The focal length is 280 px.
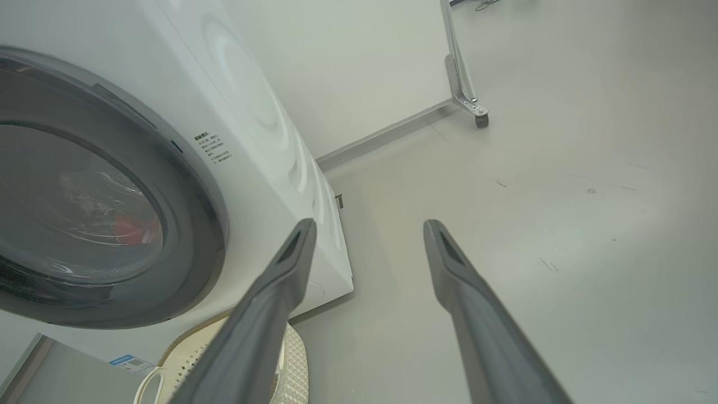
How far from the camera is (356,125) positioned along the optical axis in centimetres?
99.8

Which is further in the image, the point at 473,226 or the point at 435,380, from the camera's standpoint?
the point at 473,226

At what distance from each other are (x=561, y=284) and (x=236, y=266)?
559mm

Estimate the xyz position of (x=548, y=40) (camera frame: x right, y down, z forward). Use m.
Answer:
(0.858, -0.724, 1.207)

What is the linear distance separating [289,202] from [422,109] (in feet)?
2.42

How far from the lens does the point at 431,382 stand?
0.43 meters

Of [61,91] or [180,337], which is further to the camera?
[180,337]

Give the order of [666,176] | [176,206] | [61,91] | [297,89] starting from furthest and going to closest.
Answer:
[297,89] → [666,176] → [176,206] → [61,91]

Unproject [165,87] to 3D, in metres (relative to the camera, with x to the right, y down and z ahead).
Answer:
(-0.219, -0.130, 0.309)

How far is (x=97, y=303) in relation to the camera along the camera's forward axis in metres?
0.43

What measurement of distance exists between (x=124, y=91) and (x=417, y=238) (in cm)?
58.4

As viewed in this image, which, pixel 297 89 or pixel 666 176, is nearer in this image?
pixel 666 176

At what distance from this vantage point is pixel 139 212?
1.581ft

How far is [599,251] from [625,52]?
89.8cm

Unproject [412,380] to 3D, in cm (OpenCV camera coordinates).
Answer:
(8.8, 28.9, 44.2)

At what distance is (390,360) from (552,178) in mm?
548

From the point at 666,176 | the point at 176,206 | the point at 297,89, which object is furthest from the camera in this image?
the point at 297,89

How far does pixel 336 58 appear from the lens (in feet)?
2.79

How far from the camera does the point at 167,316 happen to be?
0.46 metres

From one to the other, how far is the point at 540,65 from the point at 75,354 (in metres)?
1.96

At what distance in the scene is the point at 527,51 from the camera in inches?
47.25

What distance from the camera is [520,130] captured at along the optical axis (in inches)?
32.23

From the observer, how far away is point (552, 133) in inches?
29.73
